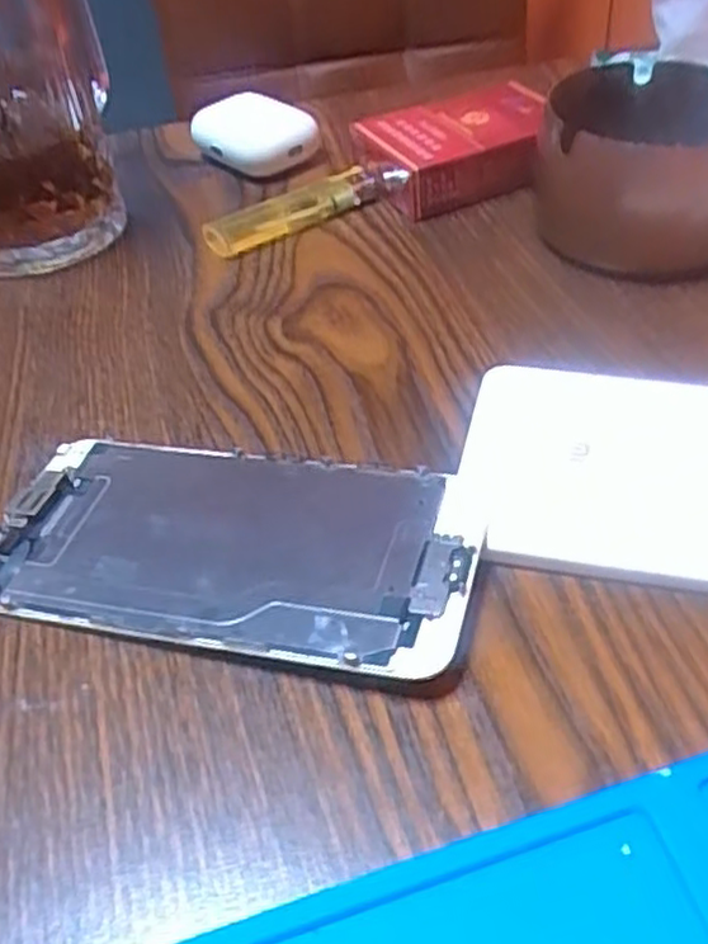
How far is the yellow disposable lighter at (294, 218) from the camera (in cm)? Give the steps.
Edges: (207, 246), (404, 168)
Real size ≈ 9.1 cm
Size in the image = sqrt((404 - 207)^2 + (246 - 168)^2) = 212 px
Focal length ≈ 850 px
Depth = focal length * real size / size in the image = 850 * 9.1 / 212 = 36.5 cm
